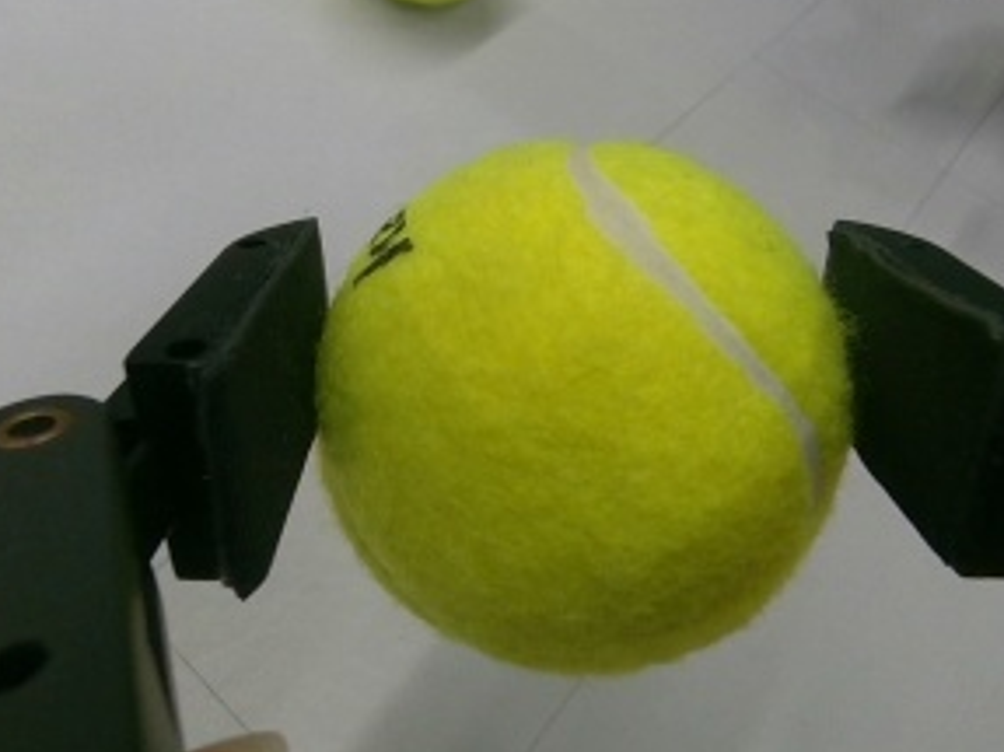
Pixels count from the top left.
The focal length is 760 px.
width of the tennis ball @ column 582, row 379:
0.057m.
distance from camera to the tennis ball @ column 582, row 379:
0.067m.
